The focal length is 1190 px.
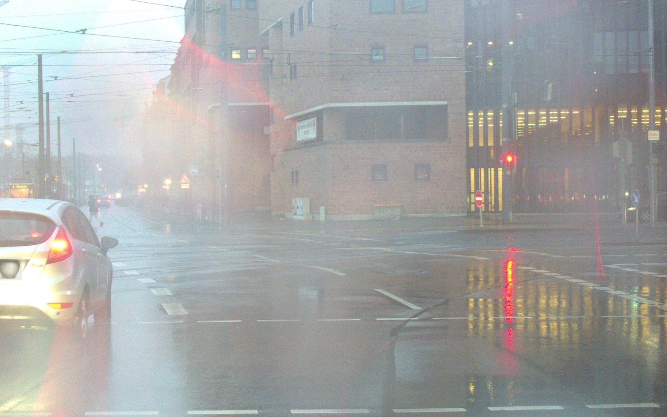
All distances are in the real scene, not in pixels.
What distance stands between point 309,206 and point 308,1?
12.7 metres

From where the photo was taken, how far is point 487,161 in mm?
66647

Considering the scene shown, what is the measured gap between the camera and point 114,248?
1090 cm

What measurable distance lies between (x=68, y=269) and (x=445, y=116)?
58436 millimetres

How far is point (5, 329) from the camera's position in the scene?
35.1 feet

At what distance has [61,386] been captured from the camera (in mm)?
10720

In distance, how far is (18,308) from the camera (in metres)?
10.7

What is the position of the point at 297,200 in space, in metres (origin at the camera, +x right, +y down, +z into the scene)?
(-2.23, -0.23, 78.19)

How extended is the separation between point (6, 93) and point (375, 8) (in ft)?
187

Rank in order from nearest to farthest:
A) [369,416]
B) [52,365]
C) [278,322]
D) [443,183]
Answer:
[369,416]
[52,365]
[278,322]
[443,183]

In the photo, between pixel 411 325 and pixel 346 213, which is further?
pixel 346 213

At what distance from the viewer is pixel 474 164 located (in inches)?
2609

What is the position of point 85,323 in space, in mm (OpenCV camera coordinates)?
(-2269, 1092, 11008)

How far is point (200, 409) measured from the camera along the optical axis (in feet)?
28.0

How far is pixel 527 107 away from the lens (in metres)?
58.0

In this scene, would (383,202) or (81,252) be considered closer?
(81,252)

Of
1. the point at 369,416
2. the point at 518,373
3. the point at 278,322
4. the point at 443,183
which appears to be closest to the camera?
the point at 369,416

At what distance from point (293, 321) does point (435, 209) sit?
5309 cm

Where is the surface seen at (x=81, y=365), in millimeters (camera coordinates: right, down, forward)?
(-2276, 1459, 10824)

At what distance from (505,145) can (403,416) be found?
58774mm

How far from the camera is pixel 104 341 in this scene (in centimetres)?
1082

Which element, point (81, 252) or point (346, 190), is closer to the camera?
point (81, 252)

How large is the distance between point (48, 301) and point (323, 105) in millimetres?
59623
